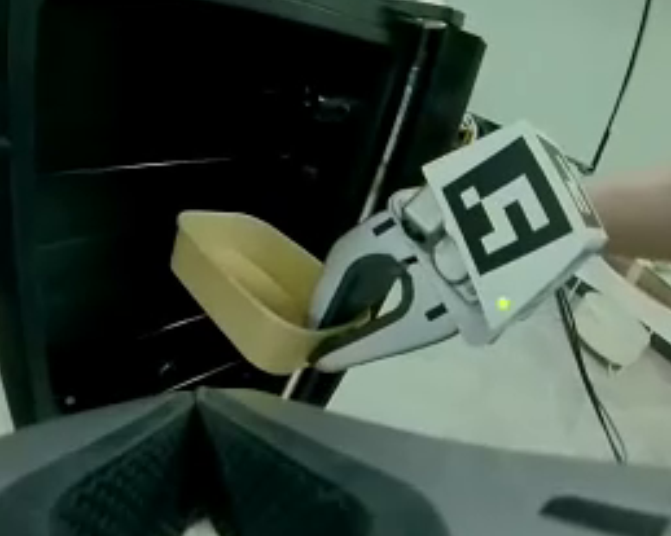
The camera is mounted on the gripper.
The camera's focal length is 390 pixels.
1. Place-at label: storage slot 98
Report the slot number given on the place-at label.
The label gives slot number 98.
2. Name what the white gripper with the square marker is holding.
A beige container
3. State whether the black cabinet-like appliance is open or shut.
The black appliance is open.
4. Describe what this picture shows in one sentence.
A white gripper with a black-and-white square marker holds a beige container in front of an open black cabinet-like appliance, with another gripper's dark jaws at the bottom edge.
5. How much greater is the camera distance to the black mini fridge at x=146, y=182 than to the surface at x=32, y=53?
21.0 centimetres
